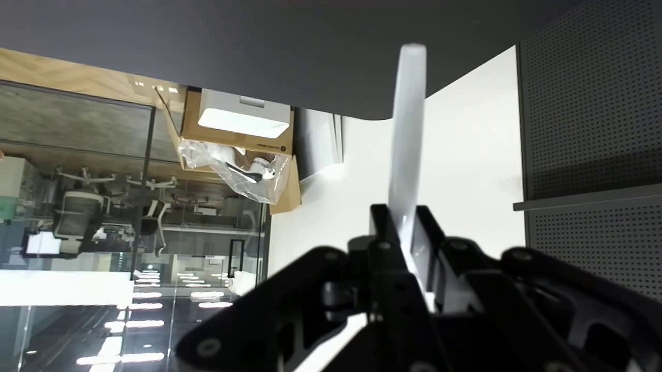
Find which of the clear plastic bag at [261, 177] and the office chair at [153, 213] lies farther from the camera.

The office chair.

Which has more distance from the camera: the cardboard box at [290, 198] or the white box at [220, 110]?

The cardboard box.

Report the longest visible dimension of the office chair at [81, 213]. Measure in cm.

75.2 cm.

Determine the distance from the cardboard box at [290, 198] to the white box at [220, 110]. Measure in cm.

92.6 cm.

